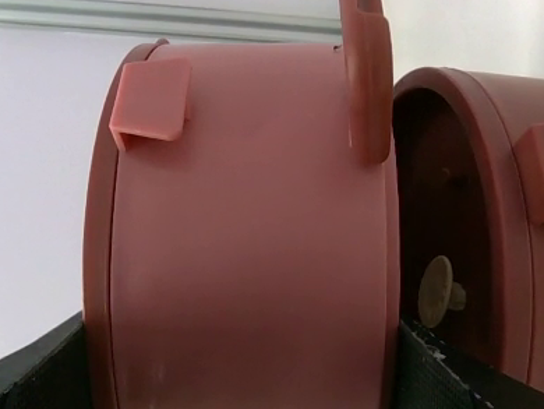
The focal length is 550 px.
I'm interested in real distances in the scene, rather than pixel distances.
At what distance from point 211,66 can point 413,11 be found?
1.318 ft

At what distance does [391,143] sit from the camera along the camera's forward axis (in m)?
0.11

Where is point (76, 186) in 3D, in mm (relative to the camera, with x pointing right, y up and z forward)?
(-239, 22, 663)

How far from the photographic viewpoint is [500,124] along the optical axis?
4.95 inches

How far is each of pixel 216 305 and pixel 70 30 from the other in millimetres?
660

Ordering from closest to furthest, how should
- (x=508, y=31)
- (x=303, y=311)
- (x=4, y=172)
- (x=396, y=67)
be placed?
(x=303, y=311)
(x=508, y=31)
(x=396, y=67)
(x=4, y=172)

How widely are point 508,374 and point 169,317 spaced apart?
6.9 centimetres

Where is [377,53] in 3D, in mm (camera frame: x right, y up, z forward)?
(20, 28, 105)

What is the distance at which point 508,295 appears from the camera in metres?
0.11

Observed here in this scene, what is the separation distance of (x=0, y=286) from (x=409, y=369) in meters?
0.64

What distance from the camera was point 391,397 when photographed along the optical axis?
0.420 ft

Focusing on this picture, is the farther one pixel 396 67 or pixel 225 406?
pixel 396 67

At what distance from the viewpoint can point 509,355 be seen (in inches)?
4.25

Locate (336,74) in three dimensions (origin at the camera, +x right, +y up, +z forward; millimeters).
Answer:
(15, 29, 127)

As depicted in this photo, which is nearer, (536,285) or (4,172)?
(536,285)

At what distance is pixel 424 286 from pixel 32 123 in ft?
2.02

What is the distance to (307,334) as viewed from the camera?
0.359 feet

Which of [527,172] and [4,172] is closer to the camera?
[527,172]

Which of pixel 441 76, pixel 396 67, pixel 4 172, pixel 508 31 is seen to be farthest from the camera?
pixel 4 172

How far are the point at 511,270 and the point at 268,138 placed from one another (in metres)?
0.06

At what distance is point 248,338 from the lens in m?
0.11

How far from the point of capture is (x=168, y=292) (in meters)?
0.11

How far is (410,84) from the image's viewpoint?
16.3 centimetres
